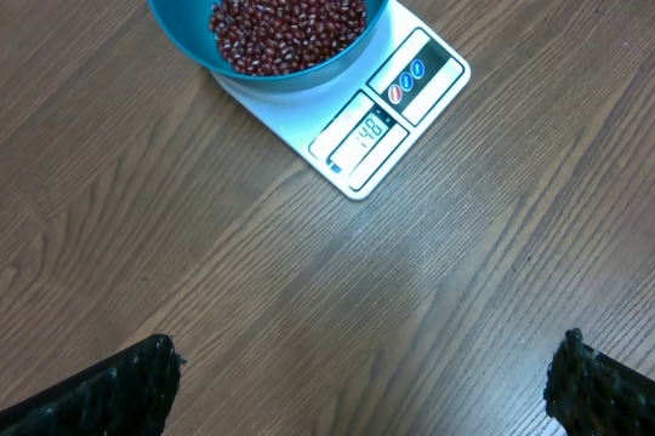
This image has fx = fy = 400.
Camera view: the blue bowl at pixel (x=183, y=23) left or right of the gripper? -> To reach the blue bowl at pixel (x=183, y=23), the hand has to go left.
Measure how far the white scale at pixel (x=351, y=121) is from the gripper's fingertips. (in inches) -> The distance from the fingertips to the white scale at pixel (x=351, y=121) is 10.0in.
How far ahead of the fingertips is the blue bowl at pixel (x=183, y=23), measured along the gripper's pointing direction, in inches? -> In the gripper's forward direction, the gap from the tips to the blue bowl at pixel (x=183, y=23) measures 9.3in.
